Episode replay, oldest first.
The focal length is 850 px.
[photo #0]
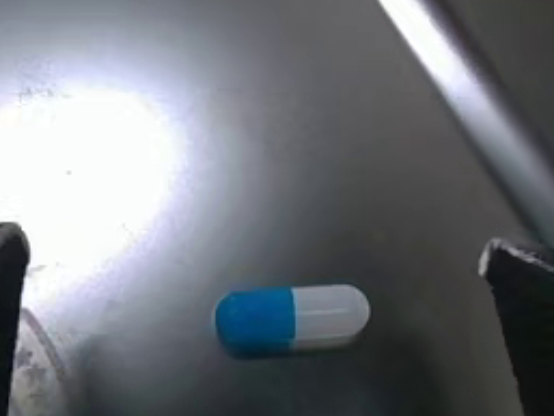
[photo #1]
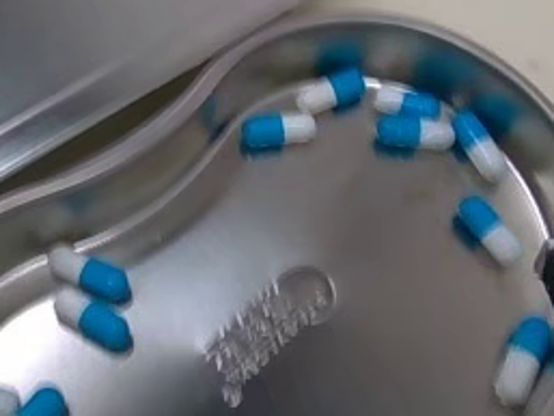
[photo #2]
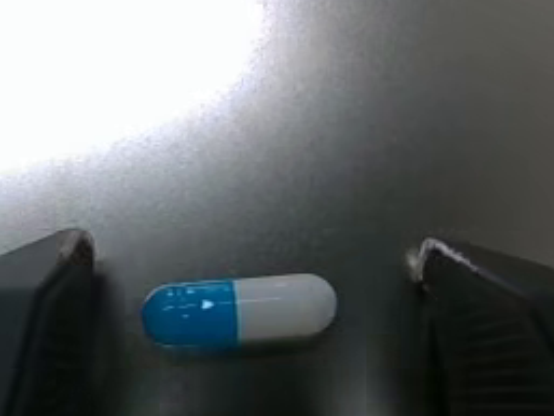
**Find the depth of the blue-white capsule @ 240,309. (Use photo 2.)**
About 100 mm.

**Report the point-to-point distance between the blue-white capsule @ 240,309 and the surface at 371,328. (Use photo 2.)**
The distance is about 18 mm.

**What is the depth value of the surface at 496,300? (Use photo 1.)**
Maybe 214 mm.

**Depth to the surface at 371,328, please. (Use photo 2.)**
I'd say 108 mm.

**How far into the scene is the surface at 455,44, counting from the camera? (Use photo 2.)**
The surface at 455,44 sits about 119 mm away.

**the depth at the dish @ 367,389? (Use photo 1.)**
That's 200 mm.

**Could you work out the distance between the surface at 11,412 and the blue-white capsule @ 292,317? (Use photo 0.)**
About 43 mm.

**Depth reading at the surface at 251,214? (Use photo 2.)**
Somewhere near 110 mm.

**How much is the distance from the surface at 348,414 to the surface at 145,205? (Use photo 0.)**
approx 44 mm

